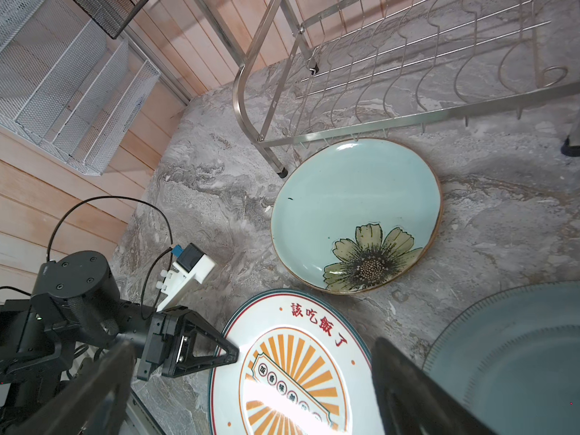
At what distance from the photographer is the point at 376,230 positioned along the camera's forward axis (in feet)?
0.985

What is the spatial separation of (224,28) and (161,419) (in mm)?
512

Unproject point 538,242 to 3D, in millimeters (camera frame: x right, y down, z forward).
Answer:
(208, 19, 242)

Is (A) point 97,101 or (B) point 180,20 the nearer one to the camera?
(A) point 97,101

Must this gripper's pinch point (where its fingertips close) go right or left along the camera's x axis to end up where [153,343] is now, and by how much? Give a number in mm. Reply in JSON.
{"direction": "left", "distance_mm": 133}

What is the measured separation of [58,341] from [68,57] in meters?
0.597

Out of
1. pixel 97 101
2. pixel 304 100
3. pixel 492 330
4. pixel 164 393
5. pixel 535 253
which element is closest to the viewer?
pixel 492 330

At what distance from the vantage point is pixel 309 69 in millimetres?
514

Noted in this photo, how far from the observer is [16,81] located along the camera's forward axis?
0.440m

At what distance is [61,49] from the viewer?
0.495 m

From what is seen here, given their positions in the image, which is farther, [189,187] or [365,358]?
[189,187]

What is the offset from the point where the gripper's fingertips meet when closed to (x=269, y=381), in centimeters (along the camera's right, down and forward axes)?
(-1.3, 13.0, 19.2)

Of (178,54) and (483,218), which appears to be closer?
(483,218)

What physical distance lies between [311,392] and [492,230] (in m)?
0.231

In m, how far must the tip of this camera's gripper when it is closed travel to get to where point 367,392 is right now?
0.195

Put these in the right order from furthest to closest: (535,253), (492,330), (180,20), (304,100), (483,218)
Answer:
1. (180,20)
2. (304,100)
3. (483,218)
4. (535,253)
5. (492,330)

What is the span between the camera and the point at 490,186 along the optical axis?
0.906ft

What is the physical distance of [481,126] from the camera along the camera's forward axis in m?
0.307

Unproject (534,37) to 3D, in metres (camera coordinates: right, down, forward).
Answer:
(0.276, -0.193, 0.324)

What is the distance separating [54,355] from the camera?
8.66 inches

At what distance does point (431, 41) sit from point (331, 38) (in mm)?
226

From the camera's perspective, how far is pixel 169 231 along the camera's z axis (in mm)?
533

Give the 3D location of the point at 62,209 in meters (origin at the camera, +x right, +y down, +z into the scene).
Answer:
(-0.619, -0.020, 0.574)

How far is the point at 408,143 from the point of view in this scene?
34.0 centimetres

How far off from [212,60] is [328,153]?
21.15 inches

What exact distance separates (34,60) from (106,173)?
0.285 metres

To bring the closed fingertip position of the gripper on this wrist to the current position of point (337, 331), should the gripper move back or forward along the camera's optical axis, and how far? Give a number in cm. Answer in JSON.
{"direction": "forward", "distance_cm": 17.0}
